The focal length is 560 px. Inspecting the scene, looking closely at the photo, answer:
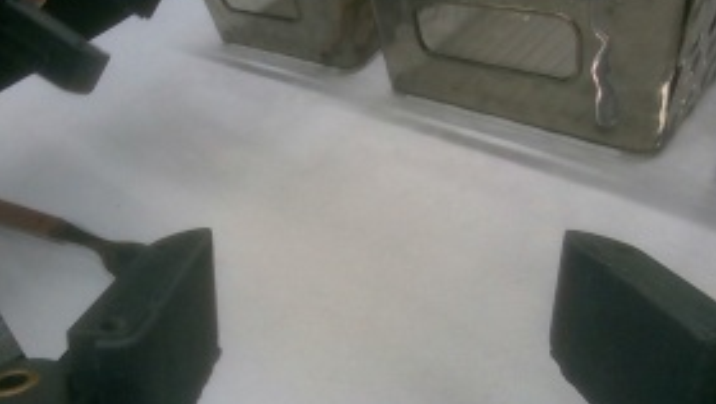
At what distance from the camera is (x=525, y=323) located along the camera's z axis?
20.0cm

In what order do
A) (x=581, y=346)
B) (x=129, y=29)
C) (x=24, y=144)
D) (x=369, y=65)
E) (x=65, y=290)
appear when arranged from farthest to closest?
(x=129, y=29) > (x=24, y=144) > (x=369, y=65) > (x=65, y=290) > (x=581, y=346)

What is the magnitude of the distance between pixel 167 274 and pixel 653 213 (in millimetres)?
203

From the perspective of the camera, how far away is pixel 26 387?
6.1 centimetres

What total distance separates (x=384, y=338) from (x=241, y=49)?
28.5 cm

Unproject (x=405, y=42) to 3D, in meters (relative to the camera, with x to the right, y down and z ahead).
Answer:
(0.024, -0.083, 0.294)

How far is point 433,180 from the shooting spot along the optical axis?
0.877 feet

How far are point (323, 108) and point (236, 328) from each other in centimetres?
15.4

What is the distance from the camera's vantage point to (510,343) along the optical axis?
19.6cm

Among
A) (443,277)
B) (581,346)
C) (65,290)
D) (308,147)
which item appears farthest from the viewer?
(308,147)

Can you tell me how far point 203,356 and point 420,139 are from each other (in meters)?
0.219

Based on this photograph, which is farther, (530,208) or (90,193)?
(90,193)

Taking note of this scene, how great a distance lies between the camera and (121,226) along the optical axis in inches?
11.77

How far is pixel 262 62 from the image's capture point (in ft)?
1.301

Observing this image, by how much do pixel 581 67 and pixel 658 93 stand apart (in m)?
0.030

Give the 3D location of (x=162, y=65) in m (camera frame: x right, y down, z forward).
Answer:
(-0.154, -0.107, 0.436)

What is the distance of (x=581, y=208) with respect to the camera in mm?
233

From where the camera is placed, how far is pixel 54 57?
8.55 inches

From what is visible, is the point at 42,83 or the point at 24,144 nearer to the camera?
the point at 24,144

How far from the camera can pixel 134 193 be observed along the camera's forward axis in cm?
31.9

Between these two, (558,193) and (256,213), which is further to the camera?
(256,213)

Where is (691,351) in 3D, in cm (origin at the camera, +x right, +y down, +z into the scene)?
(4.1, 1.8, 6.9)

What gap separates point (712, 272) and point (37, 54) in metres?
0.265
